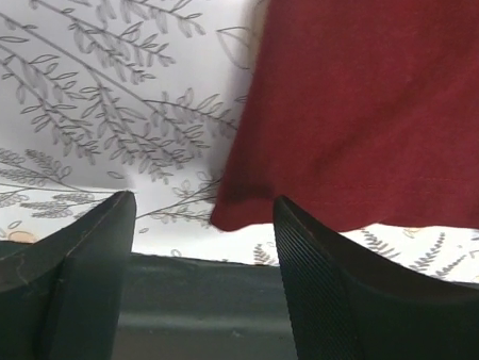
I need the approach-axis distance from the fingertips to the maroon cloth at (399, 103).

approx. 0.8 in

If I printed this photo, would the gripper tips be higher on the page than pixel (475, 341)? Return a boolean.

true

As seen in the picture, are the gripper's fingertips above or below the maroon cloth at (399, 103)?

below

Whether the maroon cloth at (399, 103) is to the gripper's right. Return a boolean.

true

